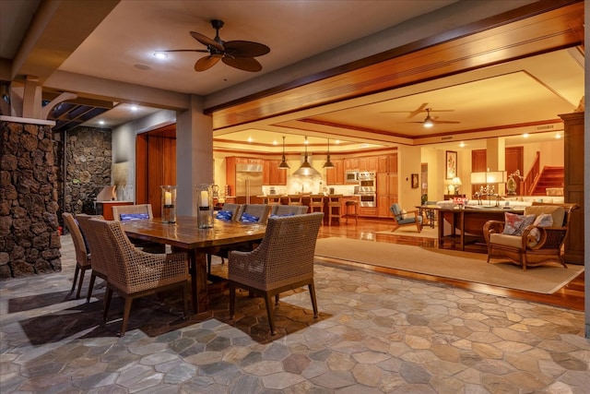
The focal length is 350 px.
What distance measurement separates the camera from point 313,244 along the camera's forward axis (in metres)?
2.97

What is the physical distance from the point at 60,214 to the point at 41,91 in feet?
15.9

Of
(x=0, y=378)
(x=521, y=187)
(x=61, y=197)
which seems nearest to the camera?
(x=0, y=378)

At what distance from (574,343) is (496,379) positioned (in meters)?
0.91

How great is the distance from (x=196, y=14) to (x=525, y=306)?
416 cm

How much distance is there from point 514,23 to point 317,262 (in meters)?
3.73

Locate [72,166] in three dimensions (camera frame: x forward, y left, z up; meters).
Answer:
(8.79, 5.66, 0.77)

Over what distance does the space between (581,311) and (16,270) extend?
6419 millimetres

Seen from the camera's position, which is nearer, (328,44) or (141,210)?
(328,44)

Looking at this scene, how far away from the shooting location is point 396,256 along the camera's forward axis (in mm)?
5602

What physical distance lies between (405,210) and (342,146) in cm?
340

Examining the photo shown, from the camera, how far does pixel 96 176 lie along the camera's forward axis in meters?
9.09

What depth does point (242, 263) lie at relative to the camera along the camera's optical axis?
282 centimetres

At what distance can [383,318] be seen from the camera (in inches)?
117

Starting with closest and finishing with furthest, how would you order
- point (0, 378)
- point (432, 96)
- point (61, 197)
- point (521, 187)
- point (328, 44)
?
point (0, 378), point (328, 44), point (432, 96), point (61, 197), point (521, 187)

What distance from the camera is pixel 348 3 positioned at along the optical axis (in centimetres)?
314

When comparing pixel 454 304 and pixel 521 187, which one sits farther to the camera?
pixel 521 187

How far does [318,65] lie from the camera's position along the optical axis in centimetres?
435

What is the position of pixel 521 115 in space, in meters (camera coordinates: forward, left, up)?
(7.95, -5.20, 1.86)

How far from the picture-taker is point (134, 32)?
12.1 ft

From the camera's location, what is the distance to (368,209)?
40.6 feet

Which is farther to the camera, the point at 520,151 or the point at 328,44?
the point at 520,151

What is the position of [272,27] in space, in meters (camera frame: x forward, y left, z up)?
(3.62, 0.24, 1.77)
